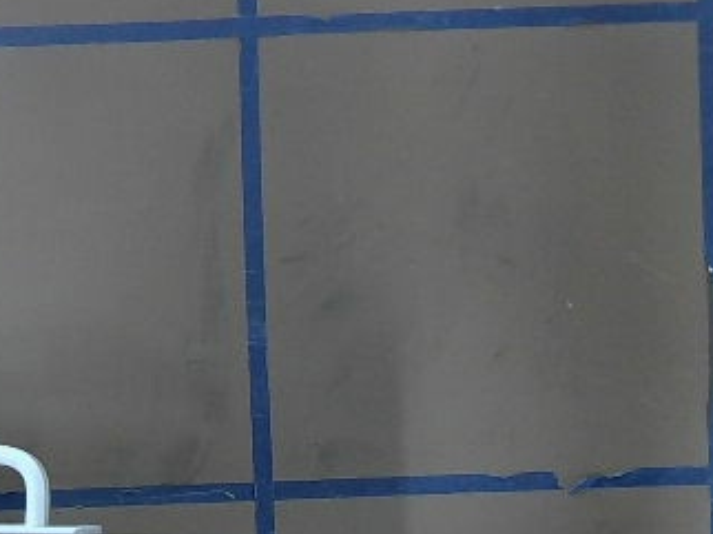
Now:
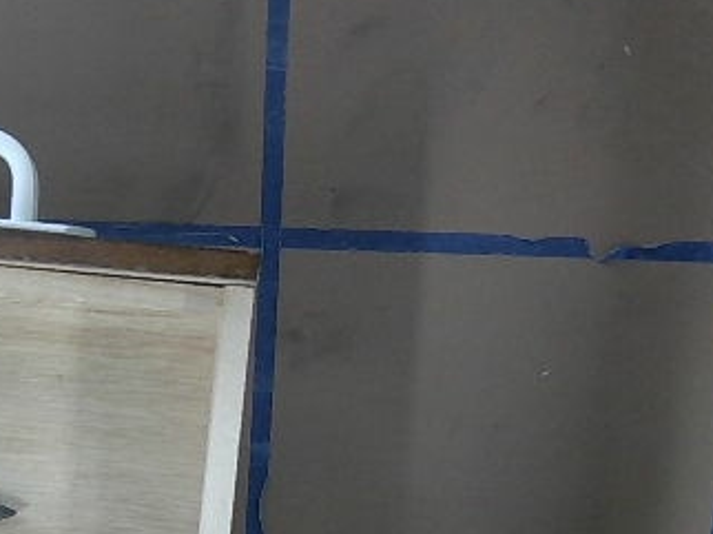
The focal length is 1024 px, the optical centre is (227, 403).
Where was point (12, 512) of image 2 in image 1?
out of view
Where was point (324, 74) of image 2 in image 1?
[301, 344]
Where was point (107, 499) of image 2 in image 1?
out of view
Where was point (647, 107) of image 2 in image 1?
[595, 352]
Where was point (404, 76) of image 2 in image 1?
[372, 341]
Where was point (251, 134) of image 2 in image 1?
[239, 401]
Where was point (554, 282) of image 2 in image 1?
[530, 514]
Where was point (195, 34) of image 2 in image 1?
[184, 319]
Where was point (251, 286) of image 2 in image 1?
out of view
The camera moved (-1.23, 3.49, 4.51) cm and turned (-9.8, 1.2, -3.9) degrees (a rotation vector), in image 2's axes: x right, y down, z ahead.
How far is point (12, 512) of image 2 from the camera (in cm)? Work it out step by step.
In image 1: out of view, so can't triangulate
Depth by eye ≈ 38.3 cm
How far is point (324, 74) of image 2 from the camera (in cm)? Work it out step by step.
In image 1: (301, 344)
Lens distortion: small
Corrected for the turn = (301, 344) rotated by (9.8, -1.2, 3.9) degrees = (291, 170)
Parallax in y = 170 − 74 = 96 px
Pixels from centre = 170 − 403 = -233 px
Depth = (focal length × move down − pixels from centre × move ahead) ÷ parallax = (1024 × 3.49 − (-233) × 4.51) ÷ 96 = (3573.76 − (-1050.83)) ÷ 96 = 4624.59 ÷ 96 = 48.2 cm
